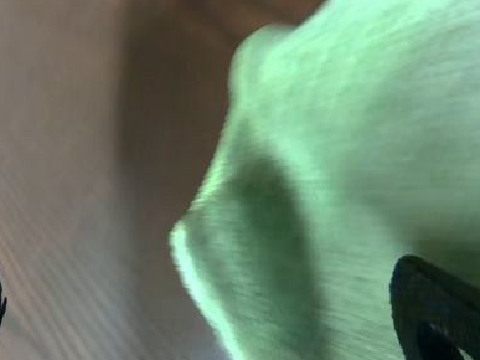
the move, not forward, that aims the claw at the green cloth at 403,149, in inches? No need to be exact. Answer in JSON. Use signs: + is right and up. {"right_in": 3, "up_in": 1}
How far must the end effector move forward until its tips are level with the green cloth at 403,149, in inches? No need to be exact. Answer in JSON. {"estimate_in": 2}
